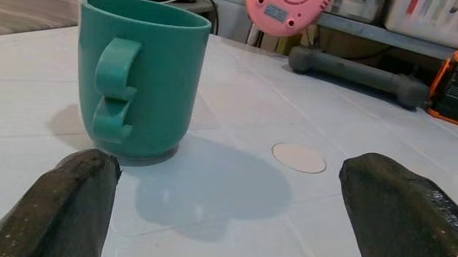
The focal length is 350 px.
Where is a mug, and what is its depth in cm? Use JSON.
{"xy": [143, 75], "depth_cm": 19.7}
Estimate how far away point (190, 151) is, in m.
0.27
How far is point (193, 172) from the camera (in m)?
0.25
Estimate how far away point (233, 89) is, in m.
0.42
